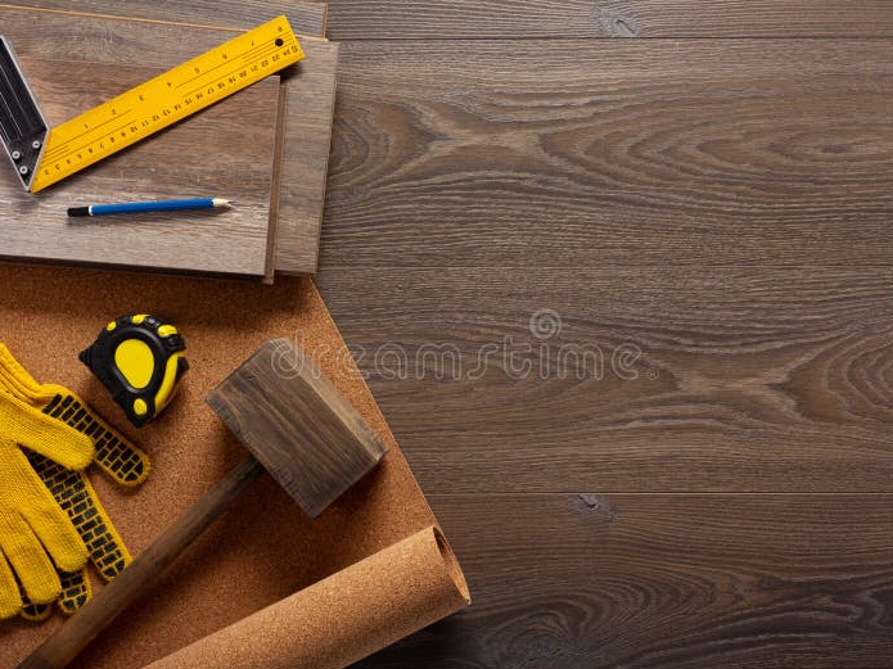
Input: please estimate depth for the yellow and black tool at <120, 111>
Roughly is fine.
Output: It's roughly 97 centimeters from the lens.
Input: Find the distance between the blue pencil and the camera. Roughly is fine.
Output: 96 centimeters, roughly.
Input: From the camera's viewpoint, is the point at <781, 528> closer in than the point at <392, 566>? Yes or no?
Output: no
Input: What distance separates the yellow tape measure case from the camera? Roughly is fine.
Output: It's roughly 95 centimeters from the lens.
Input: What depth does the camera see the point at <28, 564> at? Roughly is fine.
Output: 96 centimeters, roughly.
